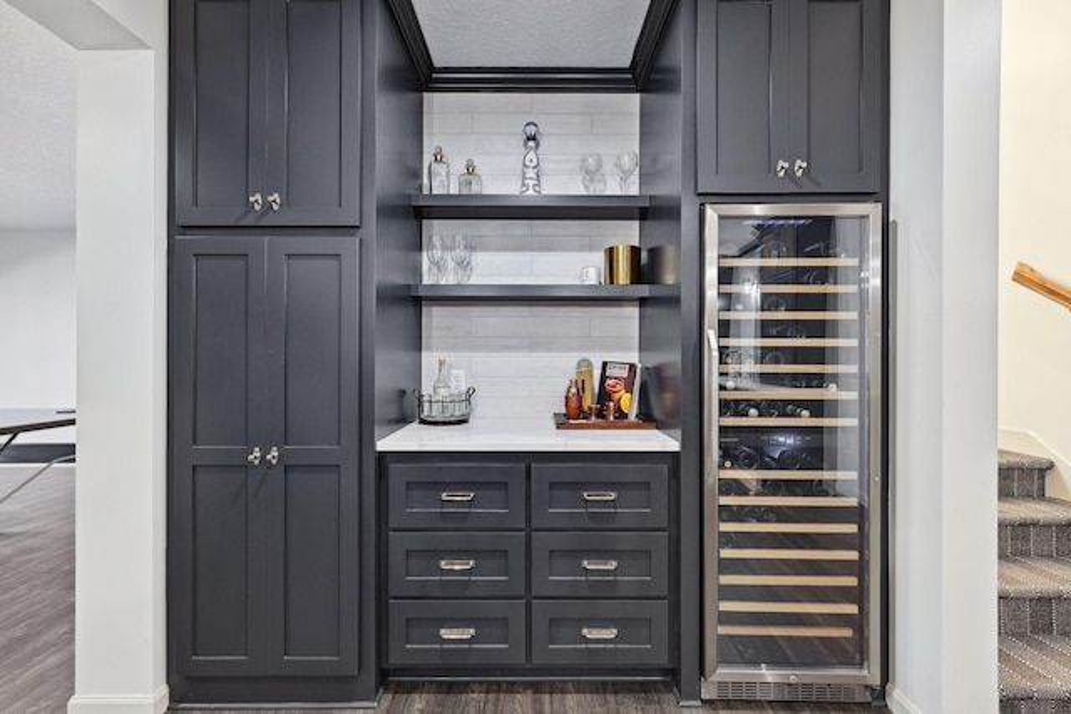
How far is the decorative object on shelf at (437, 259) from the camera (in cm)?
286.9
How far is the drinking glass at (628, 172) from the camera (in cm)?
285.7
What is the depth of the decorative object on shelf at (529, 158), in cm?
288.9
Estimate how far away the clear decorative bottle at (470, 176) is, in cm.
287.9
